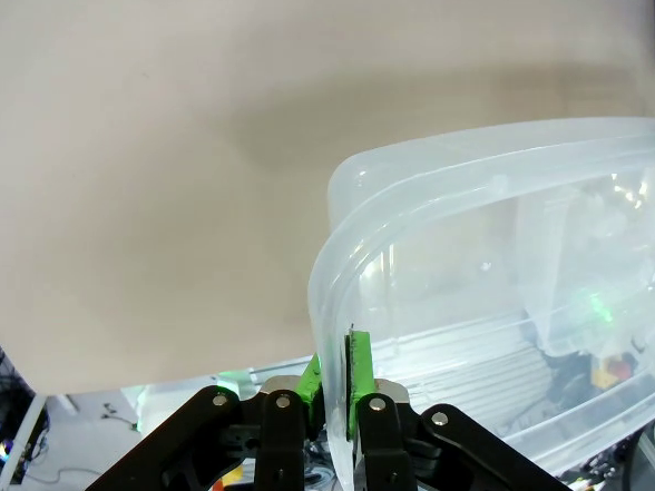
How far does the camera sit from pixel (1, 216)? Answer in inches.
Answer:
13.0in
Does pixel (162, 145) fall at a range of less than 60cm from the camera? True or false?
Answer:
true
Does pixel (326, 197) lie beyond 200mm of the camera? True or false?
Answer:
true
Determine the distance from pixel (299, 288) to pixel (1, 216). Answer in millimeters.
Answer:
337mm
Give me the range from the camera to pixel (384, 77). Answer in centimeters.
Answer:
32.8cm
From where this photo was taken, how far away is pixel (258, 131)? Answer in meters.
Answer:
0.337m
